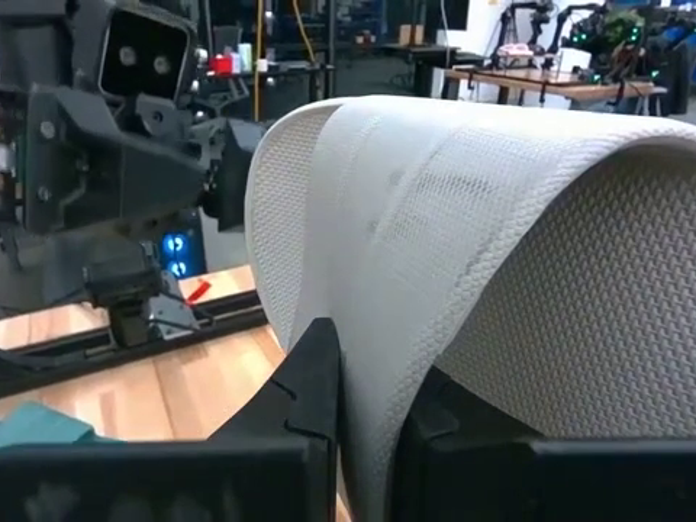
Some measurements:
- the ribbed strap near column 503, row 248 depth estimate: 0.07 meters.
- the spot at pixel column 10, row 287 depth: 2.18 meters.
- range to the spot at pixel column 109, row 424: 0.52 meters.
- d_depth(the spot at pixel column 334, row 50, the spot at pixel column 674, row 382): 4.63 meters.
- the spot at pixel column 61, row 73 distance from the ribbed strap near column 503, row 248: 0.27 meters.
